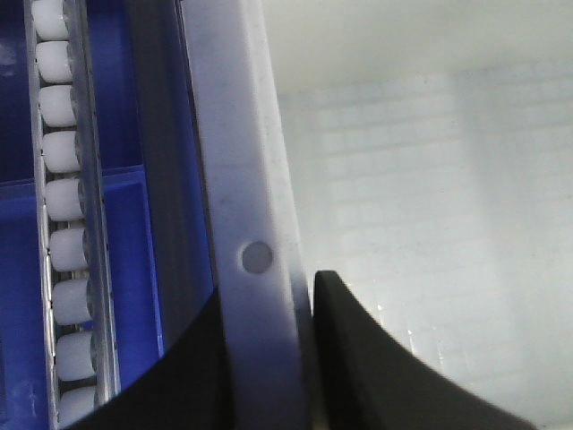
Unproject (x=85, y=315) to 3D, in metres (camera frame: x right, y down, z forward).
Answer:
(-0.131, 0.082, 0.309)

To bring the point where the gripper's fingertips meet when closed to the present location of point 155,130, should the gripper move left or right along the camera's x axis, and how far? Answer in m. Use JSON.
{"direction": "left", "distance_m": 0.080}

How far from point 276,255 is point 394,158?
0.742 ft

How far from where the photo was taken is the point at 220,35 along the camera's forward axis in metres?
0.102

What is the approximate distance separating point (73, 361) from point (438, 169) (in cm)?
27.8

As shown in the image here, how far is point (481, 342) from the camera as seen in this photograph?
30.6 centimetres

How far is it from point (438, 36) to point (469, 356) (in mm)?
216

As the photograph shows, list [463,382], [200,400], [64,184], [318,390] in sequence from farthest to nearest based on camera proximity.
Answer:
[64,184] > [463,382] > [318,390] > [200,400]

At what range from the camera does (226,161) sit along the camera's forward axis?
0.095m

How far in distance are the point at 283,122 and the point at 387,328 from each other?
0.548ft

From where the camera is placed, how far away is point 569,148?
1.075ft

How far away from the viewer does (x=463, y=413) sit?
0.064 meters

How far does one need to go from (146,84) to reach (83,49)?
0.289 ft

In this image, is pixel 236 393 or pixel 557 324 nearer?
pixel 236 393

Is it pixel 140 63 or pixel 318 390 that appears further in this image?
pixel 140 63

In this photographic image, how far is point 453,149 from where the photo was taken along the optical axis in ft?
1.016

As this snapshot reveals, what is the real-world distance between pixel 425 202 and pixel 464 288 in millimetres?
65

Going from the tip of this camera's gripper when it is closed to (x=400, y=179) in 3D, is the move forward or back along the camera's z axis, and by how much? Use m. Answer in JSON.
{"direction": "forward", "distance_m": 0.173}

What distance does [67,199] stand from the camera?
31.9 cm

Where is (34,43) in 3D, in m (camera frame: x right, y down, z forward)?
(-0.183, -0.117, 0.341)

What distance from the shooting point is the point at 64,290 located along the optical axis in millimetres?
311

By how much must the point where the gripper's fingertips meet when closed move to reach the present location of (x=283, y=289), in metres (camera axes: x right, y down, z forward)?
(0.002, -0.011, -0.029)

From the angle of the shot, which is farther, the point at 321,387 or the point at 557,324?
the point at 557,324

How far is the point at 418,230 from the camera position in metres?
0.299

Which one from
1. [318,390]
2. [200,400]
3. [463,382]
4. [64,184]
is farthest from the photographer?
[64,184]

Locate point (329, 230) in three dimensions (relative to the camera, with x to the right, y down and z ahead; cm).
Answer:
(3.9, 2.4, 31.7)

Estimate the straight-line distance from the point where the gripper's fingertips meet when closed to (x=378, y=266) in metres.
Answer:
0.201
